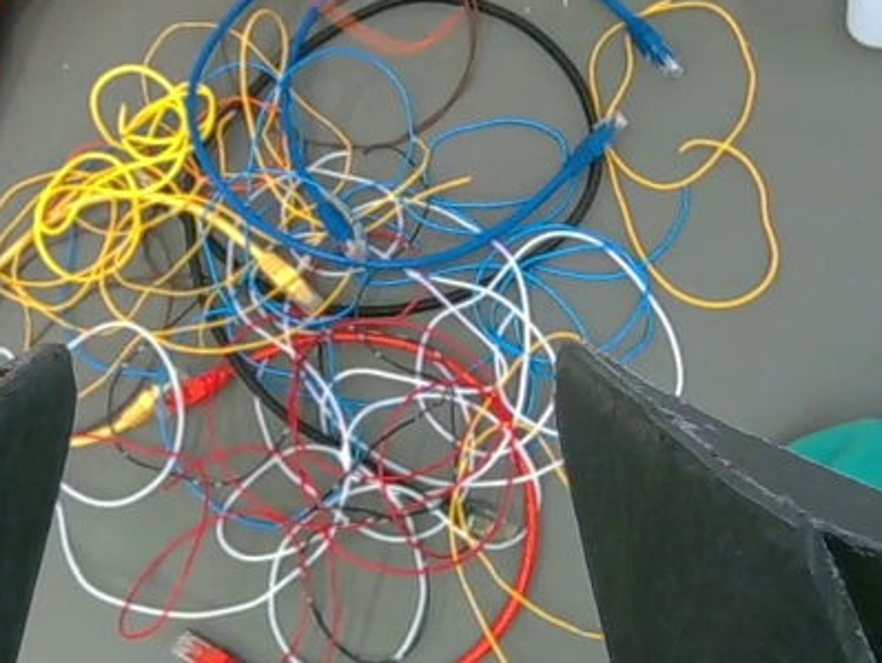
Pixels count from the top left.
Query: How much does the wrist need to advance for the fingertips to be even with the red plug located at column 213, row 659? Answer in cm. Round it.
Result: 4 cm.
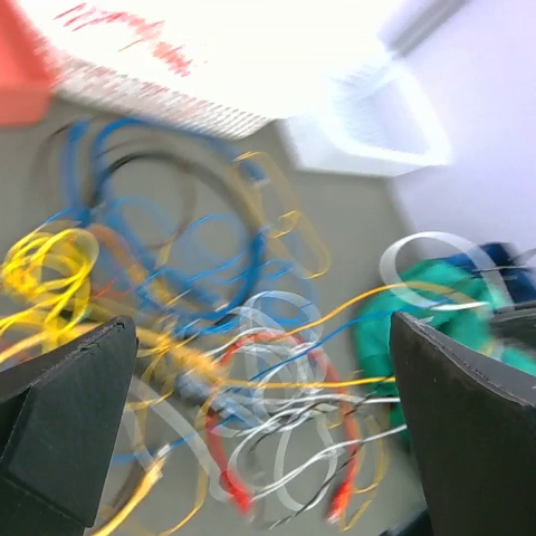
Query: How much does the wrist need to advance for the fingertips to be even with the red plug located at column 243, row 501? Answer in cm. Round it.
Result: 1 cm.
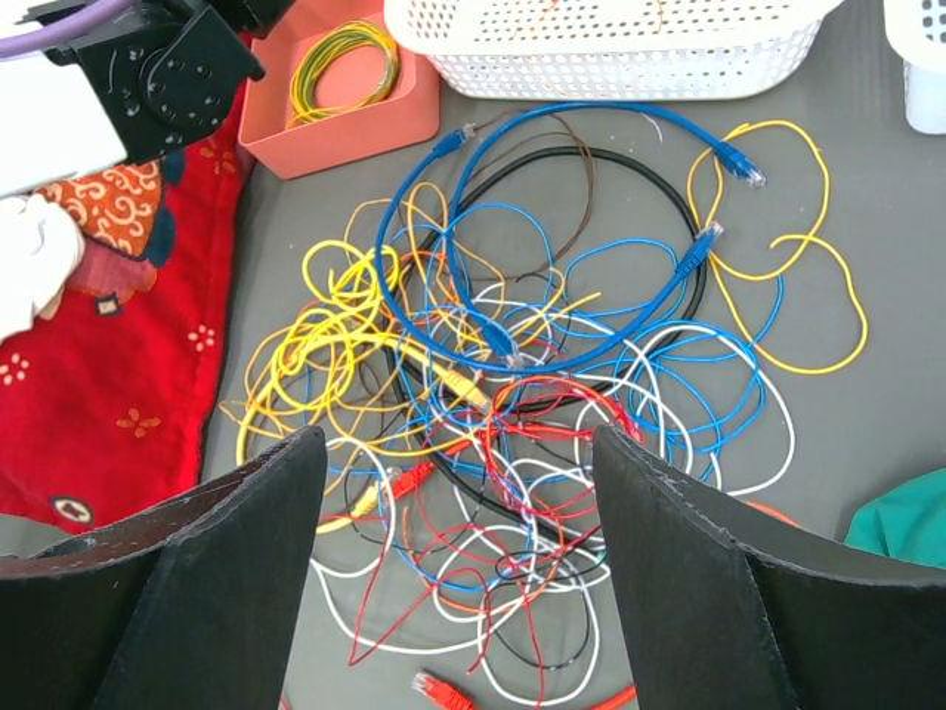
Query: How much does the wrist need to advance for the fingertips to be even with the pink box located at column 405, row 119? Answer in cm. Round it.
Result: 41 cm.
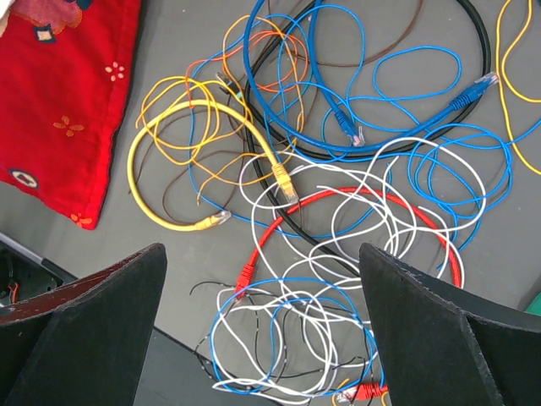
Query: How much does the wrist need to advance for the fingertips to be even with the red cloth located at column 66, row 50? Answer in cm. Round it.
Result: 30 cm.
